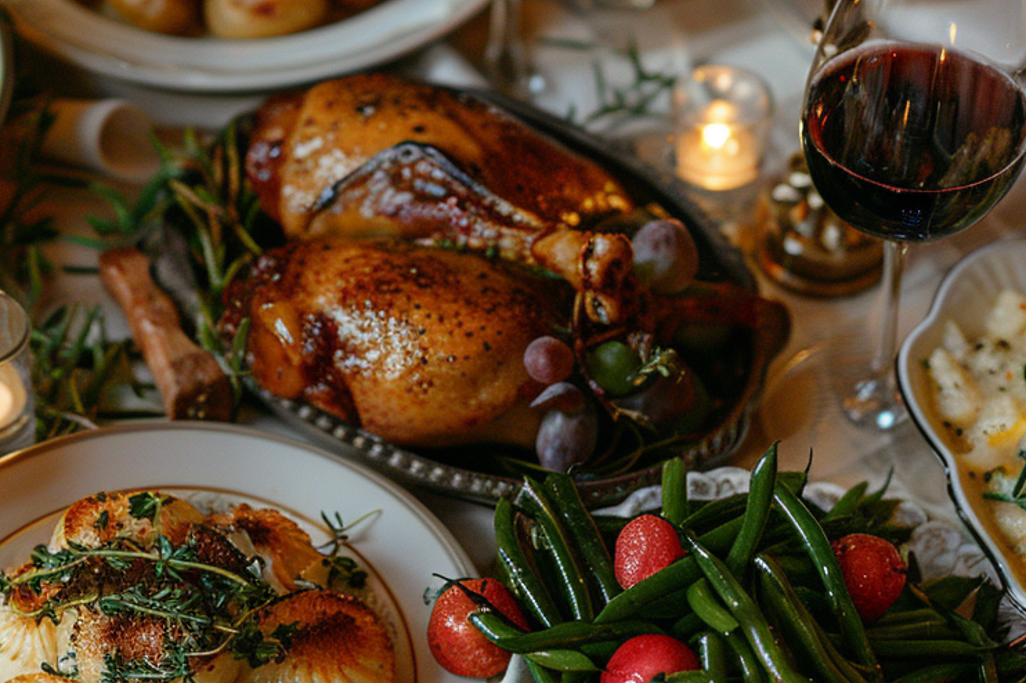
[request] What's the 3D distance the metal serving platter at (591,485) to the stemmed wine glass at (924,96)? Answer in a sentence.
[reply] As the crow flies, the metal serving platter at (591,485) to the stemmed wine glass at (924,96) is 21.0 centimetres.
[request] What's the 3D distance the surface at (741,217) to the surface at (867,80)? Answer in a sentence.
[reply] As the crow flies, the surface at (741,217) to the surface at (867,80) is 22.8 centimetres.
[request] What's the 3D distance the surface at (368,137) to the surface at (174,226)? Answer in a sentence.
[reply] As the crow flies, the surface at (368,137) to the surface at (174,226) is 10.8 centimetres.
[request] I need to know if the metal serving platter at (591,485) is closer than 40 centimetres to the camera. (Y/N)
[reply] N.
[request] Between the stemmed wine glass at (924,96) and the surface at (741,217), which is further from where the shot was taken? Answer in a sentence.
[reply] Out of the surface at (741,217) and the stemmed wine glass at (924,96), the one further from the camera is the surface at (741,217).
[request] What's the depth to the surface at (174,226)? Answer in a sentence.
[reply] The z-distance from the camera to the surface at (174,226) is 105.6 centimetres.
